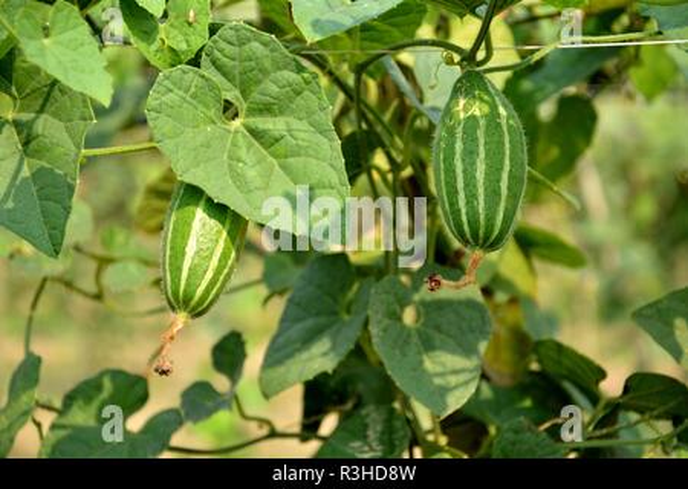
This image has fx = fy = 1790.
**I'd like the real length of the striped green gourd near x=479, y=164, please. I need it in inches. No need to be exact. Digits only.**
3

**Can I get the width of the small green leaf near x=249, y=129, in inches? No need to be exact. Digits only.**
4

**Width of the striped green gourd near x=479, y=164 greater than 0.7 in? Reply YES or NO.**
YES

